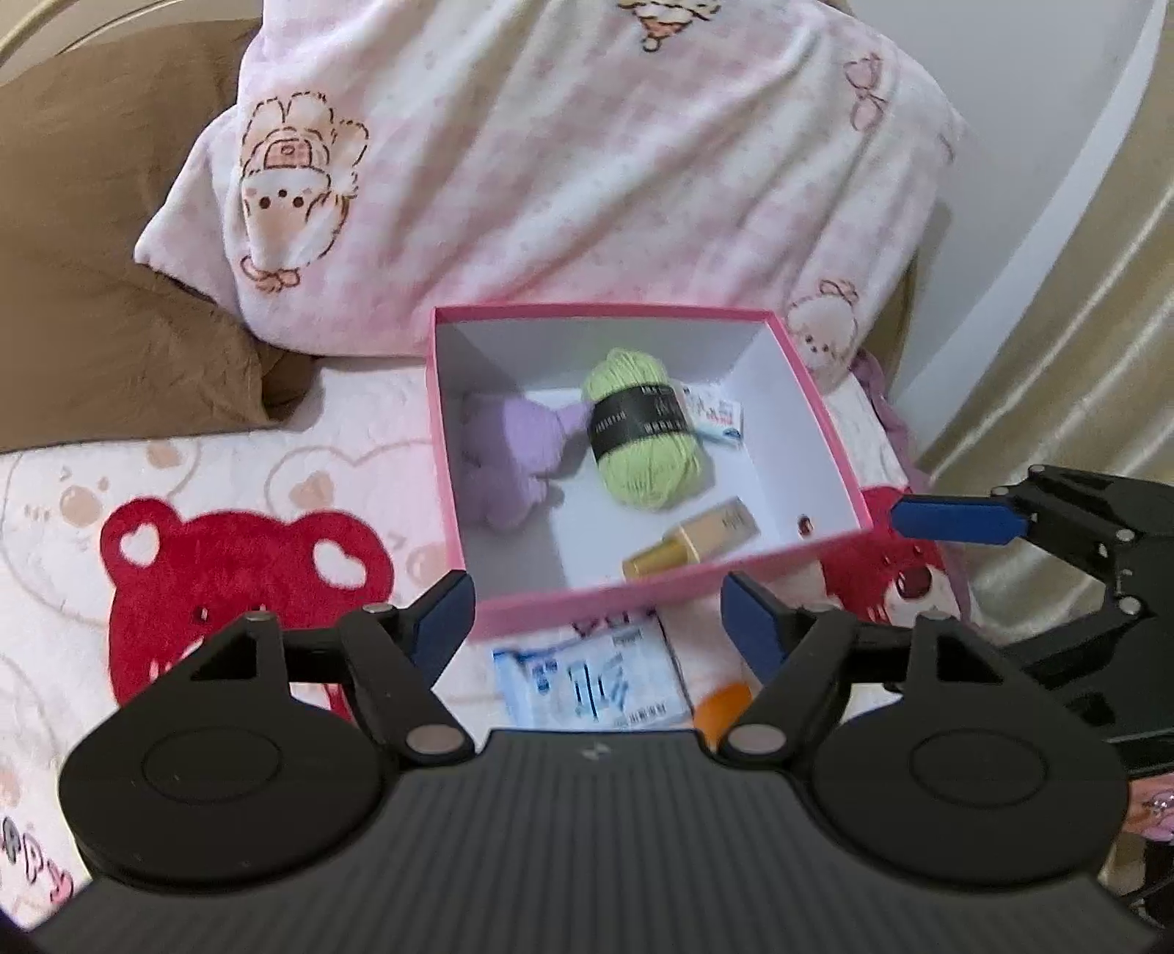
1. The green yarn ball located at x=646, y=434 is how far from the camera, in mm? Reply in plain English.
Seen from the camera, the green yarn ball located at x=646, y=434 lies at a depth of 383mm.
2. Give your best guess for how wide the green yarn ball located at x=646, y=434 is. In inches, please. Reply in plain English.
A grasp on the green yarn ball located at x=646, y=434 requires a jaw opening of about 2.9in.
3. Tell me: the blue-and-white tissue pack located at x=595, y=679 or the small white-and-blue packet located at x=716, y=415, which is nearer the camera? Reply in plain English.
Weighing the blue-and-white tissue pack located at x=595, y=679 against the small white-and-blue packet located at x=716, y=415 for camera distance, the nearer is the blue-and-white tissue pack.
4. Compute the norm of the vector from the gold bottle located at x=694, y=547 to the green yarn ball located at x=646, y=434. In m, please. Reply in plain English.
The segment joining the gold bottle located at x=694, y=547 and the green yarn ball located at x=646, y=434 has a length of 0.090m.
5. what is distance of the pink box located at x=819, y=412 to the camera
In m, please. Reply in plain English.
From where the picture was taken, the pink box located at x=819, y=412 is about 0.398m away.
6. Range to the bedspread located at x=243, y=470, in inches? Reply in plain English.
The estimated depth of the bedspread located at x=243, y=470 from the camera is 13.8in.
